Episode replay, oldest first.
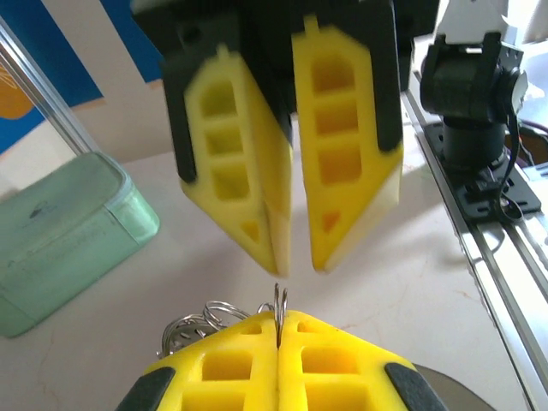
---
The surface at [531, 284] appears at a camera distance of 28.2 cm.
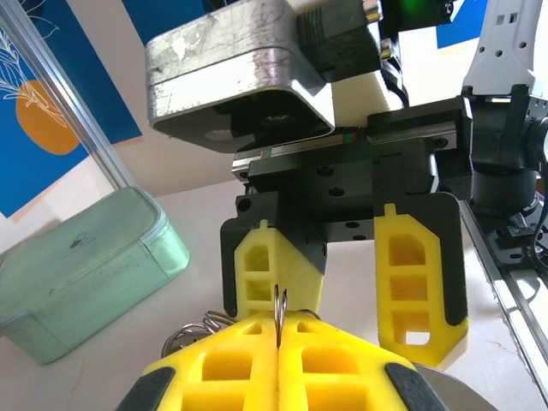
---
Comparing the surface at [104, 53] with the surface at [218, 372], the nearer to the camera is the surface at [218, 372].
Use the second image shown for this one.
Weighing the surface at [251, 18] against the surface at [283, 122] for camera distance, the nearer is the surface at [251, 18].
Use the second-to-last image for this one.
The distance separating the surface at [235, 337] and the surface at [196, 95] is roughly 6.5 cm.
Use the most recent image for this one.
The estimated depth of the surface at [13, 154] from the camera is 64.6 cm.
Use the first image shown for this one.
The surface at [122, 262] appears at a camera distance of 48.2 cm.
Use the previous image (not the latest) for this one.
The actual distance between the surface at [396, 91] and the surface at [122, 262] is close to 48.4 cm.
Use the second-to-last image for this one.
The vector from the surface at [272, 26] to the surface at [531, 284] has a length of 30.6 cm.
